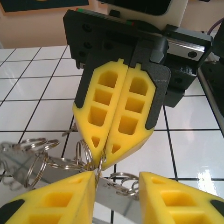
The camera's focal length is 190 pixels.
<question>distance the point at (x=103, y=137) and the point at (x=52, y=33)
Answer in inches.</question>
<answer>27.8 inches.</answer>
<question>Estimate the distance from the camera to the point at (x=52, y=33). Answer in inches.</question>
<answer>27.6 inches.</answer>
<question>Need the farther of the point at (x=221, y=156) and the point at (x=26, y=114) from the camera.</question>
<answer>The point at (x=26, y=114).</answer>
